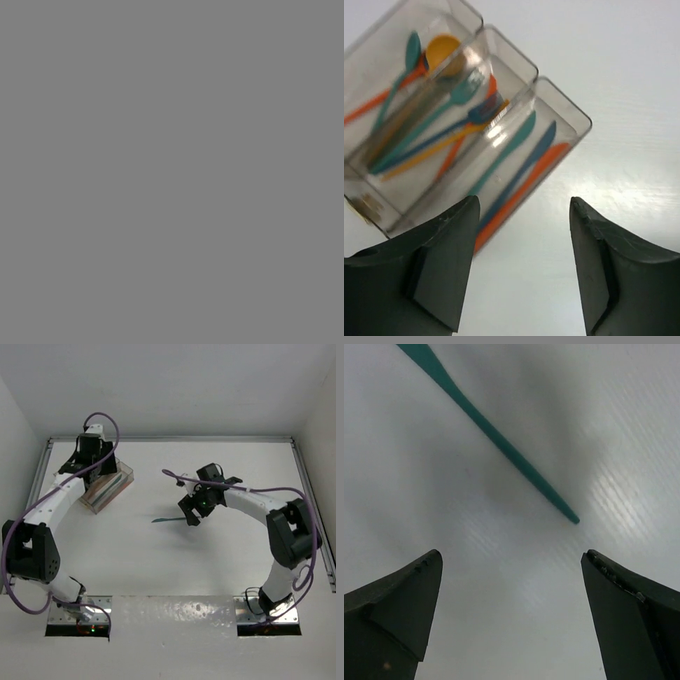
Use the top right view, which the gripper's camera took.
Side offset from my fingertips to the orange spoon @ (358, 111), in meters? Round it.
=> Roughly 0.20 m left.
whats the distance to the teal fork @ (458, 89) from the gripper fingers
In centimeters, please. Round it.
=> That's about 23 cm.
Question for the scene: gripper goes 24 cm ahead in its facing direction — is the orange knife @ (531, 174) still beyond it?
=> No
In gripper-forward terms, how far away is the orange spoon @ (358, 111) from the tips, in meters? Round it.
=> 0.18 m along the approach axis.
